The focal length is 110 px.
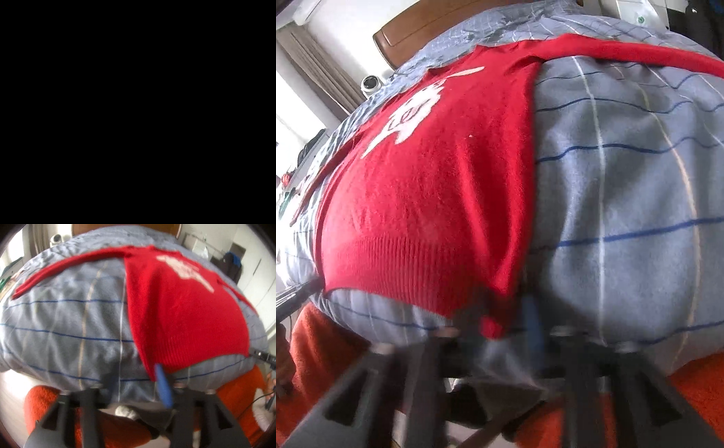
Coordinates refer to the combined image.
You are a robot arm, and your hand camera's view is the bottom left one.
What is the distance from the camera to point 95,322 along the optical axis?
10.9cm

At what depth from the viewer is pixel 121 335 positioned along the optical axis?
0.111 meters

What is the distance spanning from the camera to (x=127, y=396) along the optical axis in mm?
107

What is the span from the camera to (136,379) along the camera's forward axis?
4.26 inches

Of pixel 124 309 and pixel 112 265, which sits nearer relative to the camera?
pixel 124 309

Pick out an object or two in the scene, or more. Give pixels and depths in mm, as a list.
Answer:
- red sweater (181, 313): 130 mm
- grey checked quilt (68, 320): 104 mm

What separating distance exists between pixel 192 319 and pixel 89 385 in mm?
153

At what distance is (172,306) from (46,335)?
0.163 metres

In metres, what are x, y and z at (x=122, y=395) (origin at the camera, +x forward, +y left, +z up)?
(0.105, 0.017, -0.065)

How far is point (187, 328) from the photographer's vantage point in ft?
0.410

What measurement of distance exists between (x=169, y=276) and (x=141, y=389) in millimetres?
191

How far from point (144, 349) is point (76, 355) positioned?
0.238ft

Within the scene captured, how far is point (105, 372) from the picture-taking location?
0.333 feet

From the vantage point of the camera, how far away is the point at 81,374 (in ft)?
0.317

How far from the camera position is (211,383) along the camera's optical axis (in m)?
0.128

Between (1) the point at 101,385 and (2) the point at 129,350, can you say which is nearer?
(1) the point at 101,385

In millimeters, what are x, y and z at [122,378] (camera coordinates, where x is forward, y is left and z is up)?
(105, 16, -44)

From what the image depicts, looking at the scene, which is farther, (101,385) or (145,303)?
(145,303)
